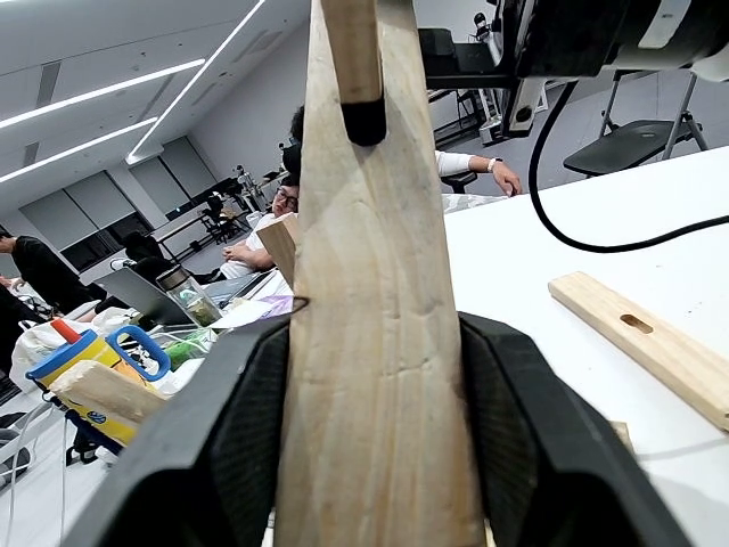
I want the depth gap: how far behind pixel (329, 356) is pixel (101, 348)?
About 0.389 meters further away.
Could you tell me how far apart pixel (101, 348) and pixel (329, 356) really are?
Roughly 0.531 meters.
Need to know the nearer one: pixel (494, 310) or pixel (316, 269).
The closer one is pixel (316, 269).
Depth reading at pixel (327, 423)?
I'd say 0.074 meters.
the depth at pixel (475, 440)?
Maybe 0.073 meters.
What is the distance between the camera and pixel (478, 397)?
I'd say 0.073 meters.
need distance pixel (494, 310) to pixel (478, 397)
Close to 0.380 meters.
